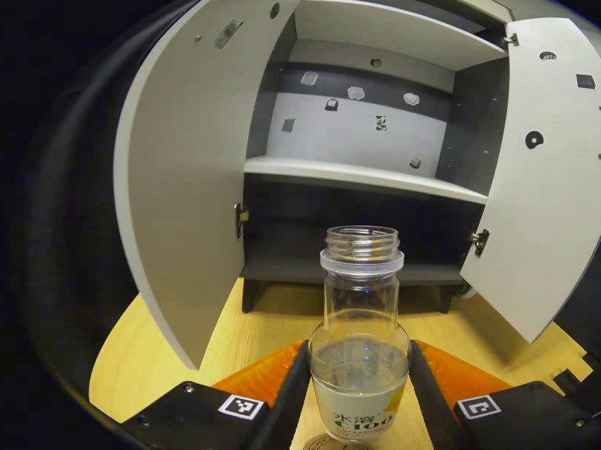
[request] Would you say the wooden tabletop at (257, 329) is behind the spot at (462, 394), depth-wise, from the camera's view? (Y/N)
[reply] Y
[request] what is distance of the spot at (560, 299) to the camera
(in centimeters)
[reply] Depth: 14.8 centimeters.
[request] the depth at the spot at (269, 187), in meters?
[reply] 0.576 meters or so.
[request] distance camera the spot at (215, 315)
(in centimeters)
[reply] Roughly 25.6 centimeters.
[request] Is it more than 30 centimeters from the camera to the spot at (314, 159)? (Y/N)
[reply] Y
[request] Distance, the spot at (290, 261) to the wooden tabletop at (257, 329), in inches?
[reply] Just about 5.8 inches.
